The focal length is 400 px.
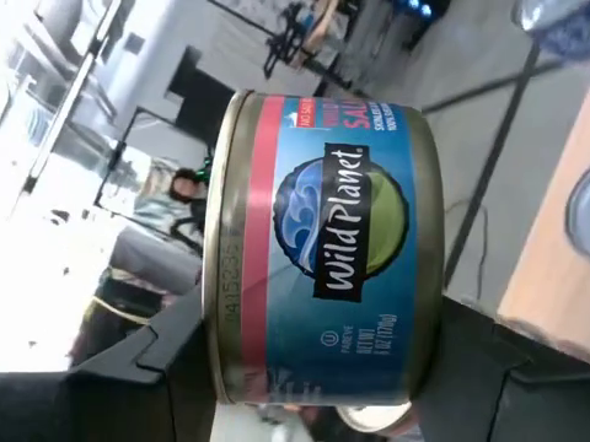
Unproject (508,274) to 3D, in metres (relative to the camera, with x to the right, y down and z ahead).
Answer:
(0.873, 0.221, 1.687)

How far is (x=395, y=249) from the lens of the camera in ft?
0.255

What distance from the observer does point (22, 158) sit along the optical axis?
3.524 metres

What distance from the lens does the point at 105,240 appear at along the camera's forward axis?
393.8 centimetres

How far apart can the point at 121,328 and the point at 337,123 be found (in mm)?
3052

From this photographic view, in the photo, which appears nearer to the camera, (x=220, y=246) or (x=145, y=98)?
(x=220, y=246)

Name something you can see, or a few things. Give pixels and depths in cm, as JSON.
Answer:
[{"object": "tin", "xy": [320, 246], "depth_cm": 7.7}]

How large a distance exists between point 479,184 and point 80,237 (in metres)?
3.583

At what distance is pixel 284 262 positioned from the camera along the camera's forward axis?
0.252ft

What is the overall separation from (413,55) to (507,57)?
137.7 centimetres

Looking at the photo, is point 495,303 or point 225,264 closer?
point 225,264

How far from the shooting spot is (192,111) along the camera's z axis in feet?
13.384

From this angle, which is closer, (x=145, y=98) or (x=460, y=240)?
(x=460, y=240)

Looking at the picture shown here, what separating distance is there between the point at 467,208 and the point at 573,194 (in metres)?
1.946

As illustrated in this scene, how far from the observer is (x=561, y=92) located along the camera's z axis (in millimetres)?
1853

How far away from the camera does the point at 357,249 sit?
7.7 centimetres

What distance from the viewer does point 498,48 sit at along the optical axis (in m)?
2.423

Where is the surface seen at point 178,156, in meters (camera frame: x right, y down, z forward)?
(-1.222, -0.675, 4.101)
